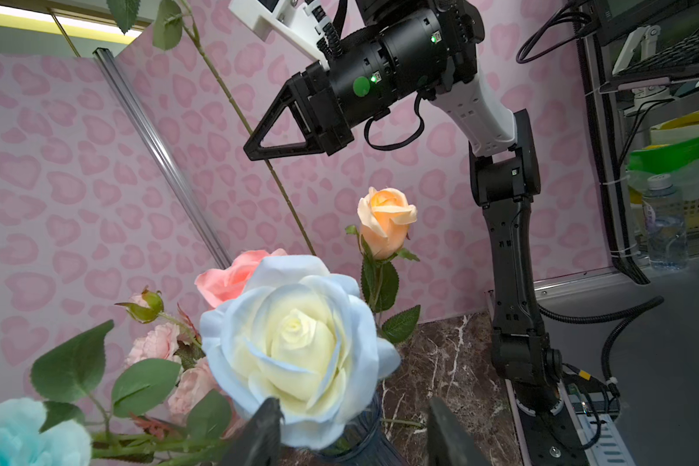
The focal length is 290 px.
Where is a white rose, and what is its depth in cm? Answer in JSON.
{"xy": [293, 346], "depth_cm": 12.3}
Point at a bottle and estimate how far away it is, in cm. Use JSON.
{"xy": [663, 196], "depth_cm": 55.7}
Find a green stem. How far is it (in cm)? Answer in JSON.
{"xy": [194, 459], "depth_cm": 19.7}
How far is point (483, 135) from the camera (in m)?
0.403
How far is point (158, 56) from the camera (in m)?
0.756
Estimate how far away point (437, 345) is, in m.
0.704
